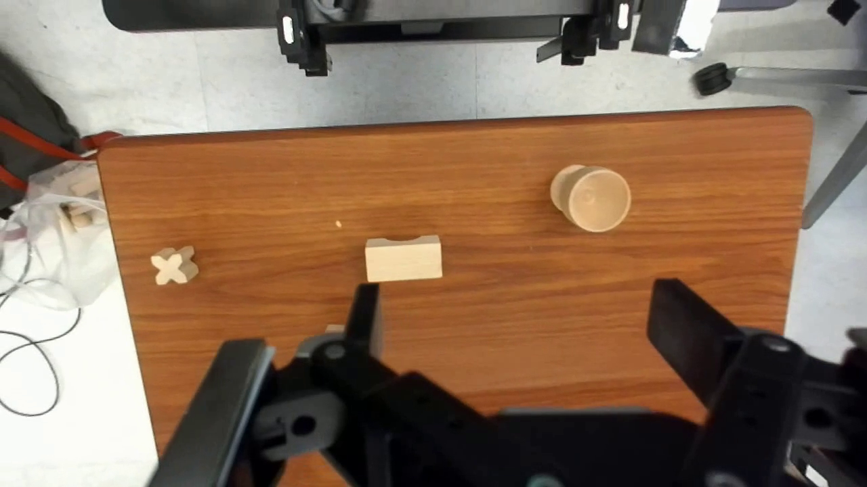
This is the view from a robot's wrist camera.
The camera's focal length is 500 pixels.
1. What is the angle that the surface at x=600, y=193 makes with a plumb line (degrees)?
89 degrees
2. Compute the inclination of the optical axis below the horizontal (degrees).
75 degrees
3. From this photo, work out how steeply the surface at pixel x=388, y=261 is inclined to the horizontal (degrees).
2 degrees
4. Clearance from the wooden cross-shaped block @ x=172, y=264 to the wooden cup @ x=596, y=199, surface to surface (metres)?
0.288 m
